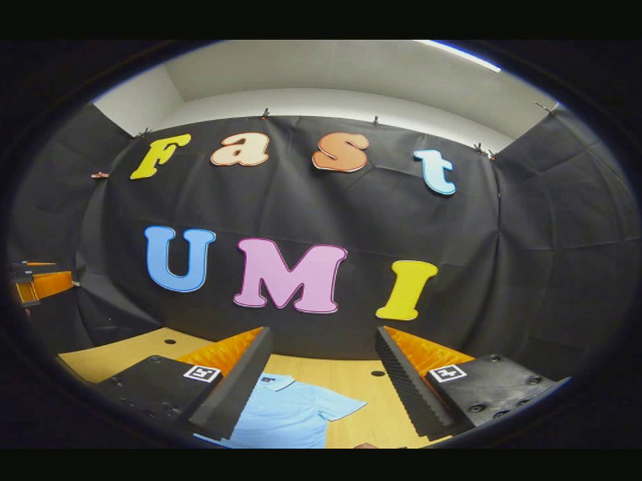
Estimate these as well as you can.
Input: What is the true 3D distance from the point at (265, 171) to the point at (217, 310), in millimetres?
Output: approximately 519 mm
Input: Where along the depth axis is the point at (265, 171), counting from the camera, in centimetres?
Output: approximately 62.1 cm
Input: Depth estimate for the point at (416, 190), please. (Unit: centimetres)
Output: approximately 61.5 cm
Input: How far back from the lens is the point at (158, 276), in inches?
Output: approximately 25.0 in
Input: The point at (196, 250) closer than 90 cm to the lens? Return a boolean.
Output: true
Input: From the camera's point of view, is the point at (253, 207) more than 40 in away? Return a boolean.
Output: false
